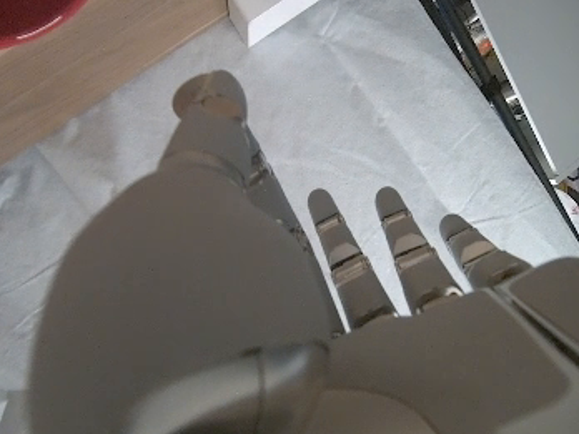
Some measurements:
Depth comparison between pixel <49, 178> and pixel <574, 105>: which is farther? pixel <574, 105>
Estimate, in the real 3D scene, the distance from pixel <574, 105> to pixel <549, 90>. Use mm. about 128 mm
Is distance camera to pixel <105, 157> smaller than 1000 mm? yes
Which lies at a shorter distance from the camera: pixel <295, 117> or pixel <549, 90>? pixel <295, 117>
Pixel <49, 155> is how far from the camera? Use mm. about 495 mm
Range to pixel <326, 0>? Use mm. about 527 mm
